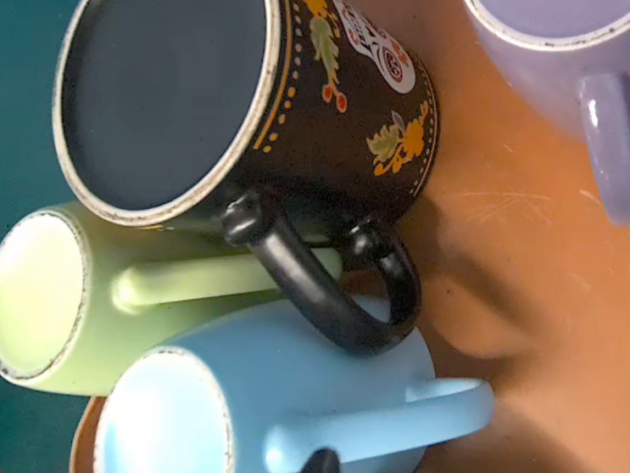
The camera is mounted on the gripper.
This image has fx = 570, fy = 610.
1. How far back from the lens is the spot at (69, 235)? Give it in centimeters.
23 centimeters
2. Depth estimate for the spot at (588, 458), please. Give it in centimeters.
21 centimeters
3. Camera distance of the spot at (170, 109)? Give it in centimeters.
20 centimeters
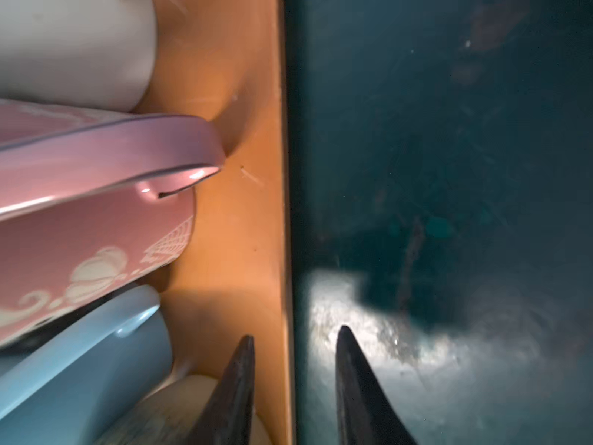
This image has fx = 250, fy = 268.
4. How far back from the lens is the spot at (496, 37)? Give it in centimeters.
8 centimeters
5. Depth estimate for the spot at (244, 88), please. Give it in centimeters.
11 centimeters
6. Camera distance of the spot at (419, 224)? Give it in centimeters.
10 centimeters
